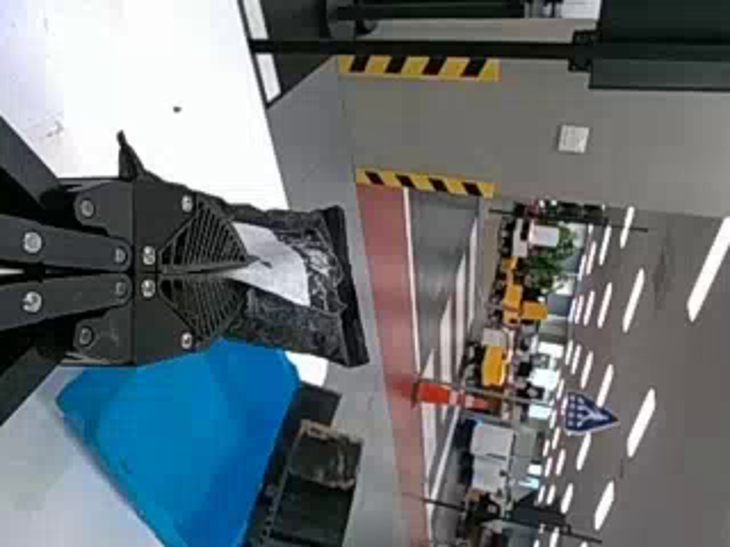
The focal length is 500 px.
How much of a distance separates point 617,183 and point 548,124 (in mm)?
450

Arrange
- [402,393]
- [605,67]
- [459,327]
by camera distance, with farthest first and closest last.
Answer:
1. [459,327]
2. [402,393]
3. [605,67]

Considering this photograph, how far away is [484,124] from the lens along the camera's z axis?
7.803 ft

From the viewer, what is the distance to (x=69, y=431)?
0.439 metres

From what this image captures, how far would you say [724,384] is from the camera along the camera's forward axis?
3.802 metres

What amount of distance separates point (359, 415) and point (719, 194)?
2619mm

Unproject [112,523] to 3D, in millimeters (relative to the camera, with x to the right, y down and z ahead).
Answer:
(-244, 244, 498)

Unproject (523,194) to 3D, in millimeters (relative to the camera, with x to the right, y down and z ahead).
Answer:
(833, -413, 2527)

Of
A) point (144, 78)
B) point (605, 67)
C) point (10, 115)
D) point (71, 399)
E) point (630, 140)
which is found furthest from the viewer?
point (630, 140)

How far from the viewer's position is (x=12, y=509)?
40.2 cm

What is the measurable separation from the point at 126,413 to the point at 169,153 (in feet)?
0.800

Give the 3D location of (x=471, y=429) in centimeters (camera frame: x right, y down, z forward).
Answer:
(192.2, 281.8, 877.0)

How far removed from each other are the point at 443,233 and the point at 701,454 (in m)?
3.131

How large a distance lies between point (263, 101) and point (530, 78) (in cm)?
118.2

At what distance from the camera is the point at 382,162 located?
2732 millimetres

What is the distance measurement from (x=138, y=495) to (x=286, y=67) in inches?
76.47

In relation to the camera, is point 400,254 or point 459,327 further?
point 459,327

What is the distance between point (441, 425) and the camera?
22.074ft

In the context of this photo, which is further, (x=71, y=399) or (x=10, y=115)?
(x=71, y=399)

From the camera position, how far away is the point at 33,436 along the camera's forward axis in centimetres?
40.9

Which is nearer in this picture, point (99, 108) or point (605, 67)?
point (99, 108)

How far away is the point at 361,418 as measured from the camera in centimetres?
363.5

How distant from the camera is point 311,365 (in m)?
0.860
